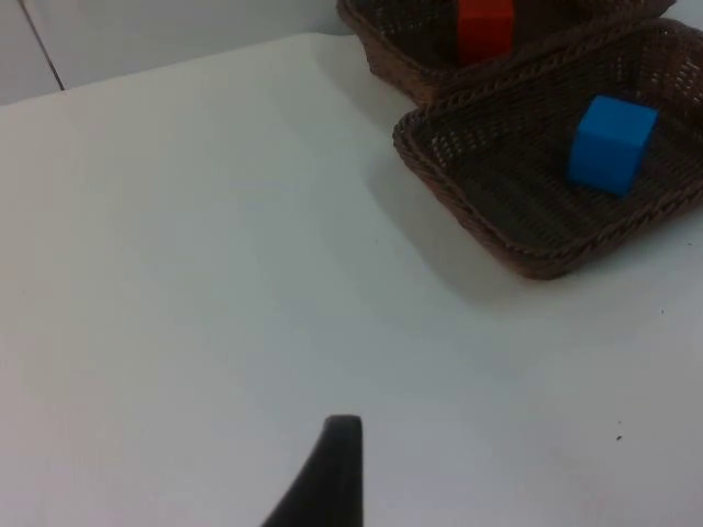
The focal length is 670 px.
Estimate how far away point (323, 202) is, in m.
0.580
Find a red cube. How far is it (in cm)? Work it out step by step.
Pixel: (484, 27)
Opposite edges: (457, 32), (512, 32)
Size in the image = 512 - 457 = 55 px
Physical size: about 5.0 cm
Depth = focal length * physical size / size in the image = 670 * 5.0 / 55 = 60.9 cm
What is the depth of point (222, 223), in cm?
57.2
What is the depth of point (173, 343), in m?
0.496
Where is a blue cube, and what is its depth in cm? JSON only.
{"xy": [611, 144], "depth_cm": 51.0}
